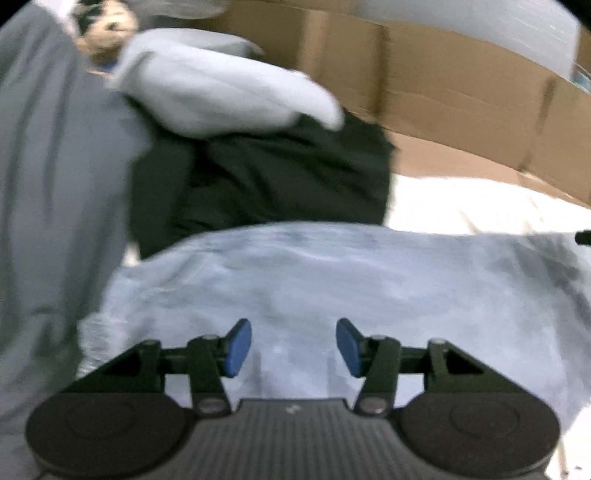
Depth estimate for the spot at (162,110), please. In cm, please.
24.3
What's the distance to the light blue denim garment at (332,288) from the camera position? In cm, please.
24.5
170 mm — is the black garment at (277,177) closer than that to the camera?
no
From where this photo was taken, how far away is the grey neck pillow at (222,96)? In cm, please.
23.6
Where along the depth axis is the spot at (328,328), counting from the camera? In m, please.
0.239
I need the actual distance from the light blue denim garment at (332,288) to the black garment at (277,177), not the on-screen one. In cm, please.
12.0
